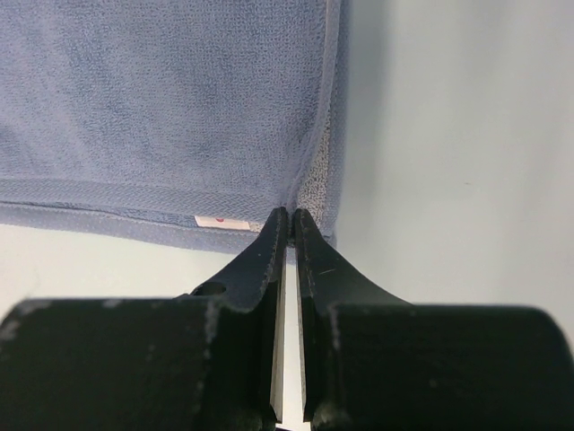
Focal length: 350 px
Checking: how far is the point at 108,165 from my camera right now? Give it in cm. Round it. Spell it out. Nineteen centimetres
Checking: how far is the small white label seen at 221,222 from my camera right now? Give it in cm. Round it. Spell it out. Nineteen centimetres
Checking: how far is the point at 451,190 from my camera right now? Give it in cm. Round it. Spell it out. Sixteen centimetres
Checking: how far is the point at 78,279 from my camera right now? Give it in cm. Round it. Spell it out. Twenty-four centimetres
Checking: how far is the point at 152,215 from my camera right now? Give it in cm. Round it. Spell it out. Twenty centimetres
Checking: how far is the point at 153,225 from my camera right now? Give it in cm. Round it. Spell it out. Twenty centimetres
